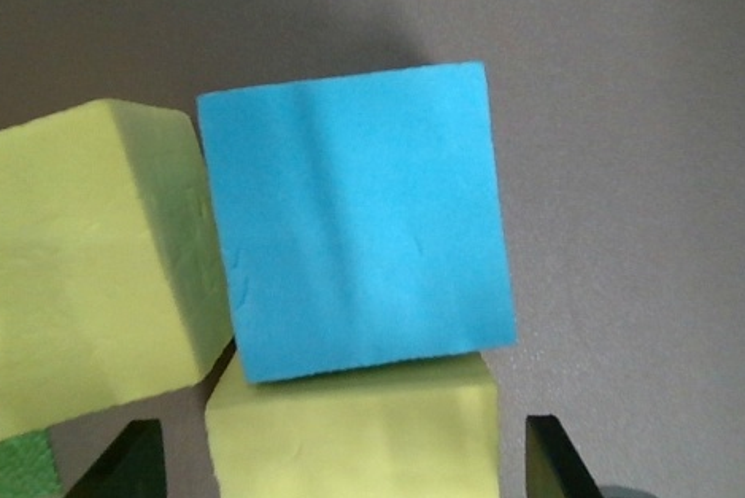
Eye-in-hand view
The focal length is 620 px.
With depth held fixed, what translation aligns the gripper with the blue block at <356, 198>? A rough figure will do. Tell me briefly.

About 4 mm to the right and 64 mm up.

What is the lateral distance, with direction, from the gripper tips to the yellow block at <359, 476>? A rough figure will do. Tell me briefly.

5 mm to the right or so.

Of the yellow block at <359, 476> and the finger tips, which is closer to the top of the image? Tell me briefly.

The finger tips are closer to the top edge than the yellow block at <359, 476>.

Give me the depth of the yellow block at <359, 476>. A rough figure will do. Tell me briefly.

131 mm, roughly.

